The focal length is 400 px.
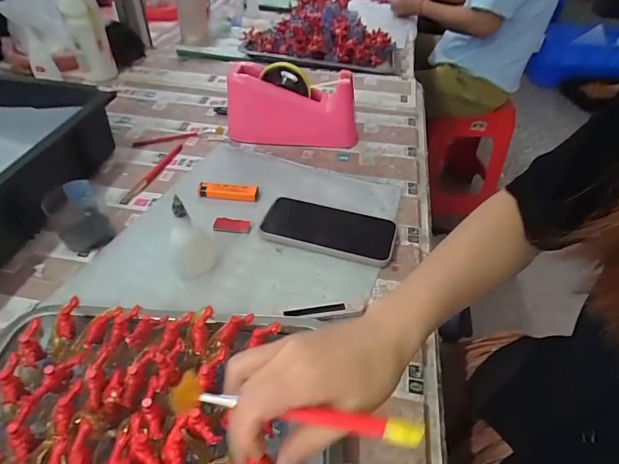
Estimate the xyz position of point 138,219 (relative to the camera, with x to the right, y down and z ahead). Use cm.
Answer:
(-22.1, -1.6, 51.5)

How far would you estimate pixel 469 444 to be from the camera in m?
0.392

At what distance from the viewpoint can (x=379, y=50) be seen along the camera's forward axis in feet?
3.054

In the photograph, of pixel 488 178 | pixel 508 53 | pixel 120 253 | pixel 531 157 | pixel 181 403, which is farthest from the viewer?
pixel 531 157

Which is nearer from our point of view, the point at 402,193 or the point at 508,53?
the point at 402,193

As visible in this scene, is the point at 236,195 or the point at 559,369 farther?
the point at 236,195

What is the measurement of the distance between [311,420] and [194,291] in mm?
248

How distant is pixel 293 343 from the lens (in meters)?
0.252

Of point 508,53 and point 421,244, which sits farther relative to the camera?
point 508,53

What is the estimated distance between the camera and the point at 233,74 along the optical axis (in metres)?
0.608

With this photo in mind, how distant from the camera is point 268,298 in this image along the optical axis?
430 mm

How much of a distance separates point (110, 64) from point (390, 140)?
0.617 metres

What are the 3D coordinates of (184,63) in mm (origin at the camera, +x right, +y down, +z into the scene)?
(-276, -372, 881)

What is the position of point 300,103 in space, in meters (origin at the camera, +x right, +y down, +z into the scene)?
(-0.014, -0.198, 0.614)

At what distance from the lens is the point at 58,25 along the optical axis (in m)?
0.825

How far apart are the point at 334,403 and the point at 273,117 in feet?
1.613

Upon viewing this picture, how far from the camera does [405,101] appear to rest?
2.526ft

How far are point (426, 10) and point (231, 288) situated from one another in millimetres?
1200

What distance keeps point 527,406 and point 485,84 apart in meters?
1.124

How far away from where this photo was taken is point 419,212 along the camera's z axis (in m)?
0.544

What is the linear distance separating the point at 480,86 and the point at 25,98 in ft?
3.888

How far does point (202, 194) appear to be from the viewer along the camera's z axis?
55.0 cm

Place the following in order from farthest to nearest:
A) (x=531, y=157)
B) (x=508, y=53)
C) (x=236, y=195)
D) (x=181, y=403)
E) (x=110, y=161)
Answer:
(x=531, y=157) → (x=508, y=53) → (x=110, y=161) → (x=236, y=195) → (x=181, y=403)
